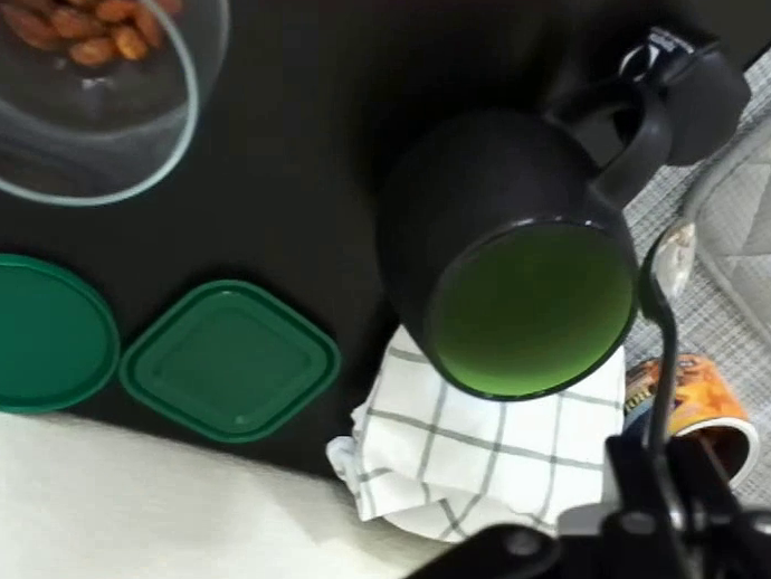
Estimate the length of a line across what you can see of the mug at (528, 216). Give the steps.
Real size ~ 11.9 cm
Edge pixels: (504, 109), (568, 385)
Size in pixels = sqrt((568 - 504)**2 + (385 - 109)**2) = 283 px
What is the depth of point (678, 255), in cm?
43.9
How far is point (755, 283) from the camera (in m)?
0.47
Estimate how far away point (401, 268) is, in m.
0.32
